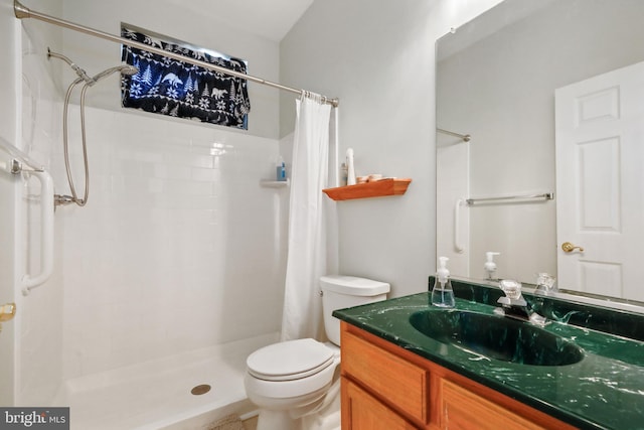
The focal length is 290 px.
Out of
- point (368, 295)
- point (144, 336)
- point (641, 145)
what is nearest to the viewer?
point (641, 145)

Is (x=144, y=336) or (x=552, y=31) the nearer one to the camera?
(x=552, y=31)

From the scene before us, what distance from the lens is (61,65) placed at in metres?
1.86

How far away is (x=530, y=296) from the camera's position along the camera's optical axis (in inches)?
39.4

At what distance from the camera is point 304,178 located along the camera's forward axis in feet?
6.16

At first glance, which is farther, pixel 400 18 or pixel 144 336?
pixel 144 336

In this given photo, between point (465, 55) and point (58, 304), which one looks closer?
point (465, 55)

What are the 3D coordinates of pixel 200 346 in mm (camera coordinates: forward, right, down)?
(2301, -964, 1047)

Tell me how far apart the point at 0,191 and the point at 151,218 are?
49.2 inches

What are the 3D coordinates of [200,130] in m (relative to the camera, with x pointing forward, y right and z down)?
(2.33, -0.98, -0.68)

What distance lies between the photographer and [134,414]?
5.37 feet

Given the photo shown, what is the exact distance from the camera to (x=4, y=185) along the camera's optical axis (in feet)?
3.16

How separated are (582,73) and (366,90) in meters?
1.02

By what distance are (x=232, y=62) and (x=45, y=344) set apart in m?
2.34

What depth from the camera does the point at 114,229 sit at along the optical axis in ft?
6.62

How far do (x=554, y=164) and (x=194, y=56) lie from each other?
255 cm

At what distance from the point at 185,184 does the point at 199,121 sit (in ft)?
1.75

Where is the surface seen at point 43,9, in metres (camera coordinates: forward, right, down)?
(1.53, -1.47, -1.09)

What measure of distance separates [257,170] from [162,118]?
2.67 feet

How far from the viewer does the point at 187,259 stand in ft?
7.50

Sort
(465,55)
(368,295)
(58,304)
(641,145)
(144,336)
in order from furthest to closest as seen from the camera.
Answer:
(144,336)
(58,304)
(368,295)
(465,55)
(641,145)

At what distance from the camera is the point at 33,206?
132cm

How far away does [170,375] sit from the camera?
2.07 meters
